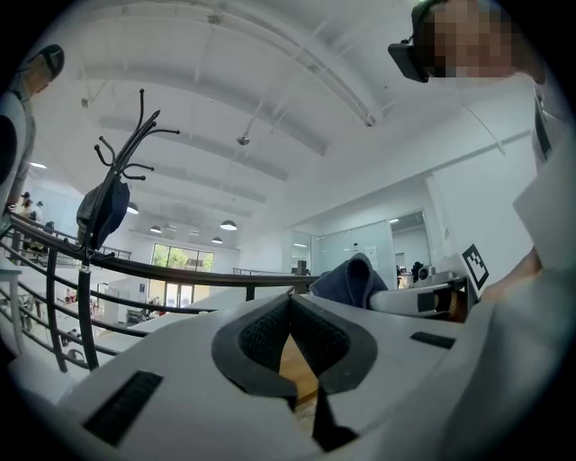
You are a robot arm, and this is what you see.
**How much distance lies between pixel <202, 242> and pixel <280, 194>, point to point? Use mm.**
About 5802 mm, straight-line.

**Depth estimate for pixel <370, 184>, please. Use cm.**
About 256.7 cm from the camera.

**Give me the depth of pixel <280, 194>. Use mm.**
Its depth is about 5267 mm.

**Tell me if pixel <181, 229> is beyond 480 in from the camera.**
No.

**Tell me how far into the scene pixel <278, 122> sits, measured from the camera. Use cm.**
I'd estimate 247.8 cm.

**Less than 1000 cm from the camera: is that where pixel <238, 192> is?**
Yes.

